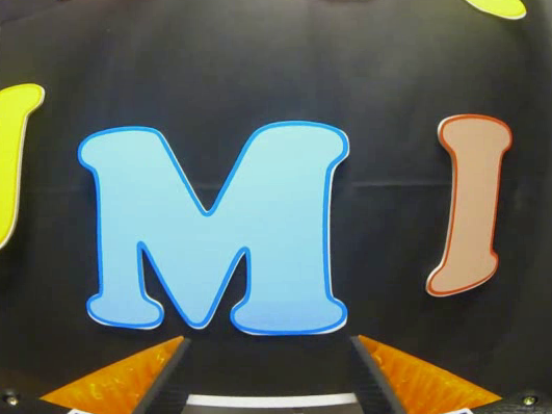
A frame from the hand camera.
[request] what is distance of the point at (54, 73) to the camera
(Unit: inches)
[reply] Approx. 14.7 inches.
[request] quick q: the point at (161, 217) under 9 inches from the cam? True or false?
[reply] False.
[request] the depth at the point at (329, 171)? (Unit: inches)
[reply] Approx. 15.0 inches.
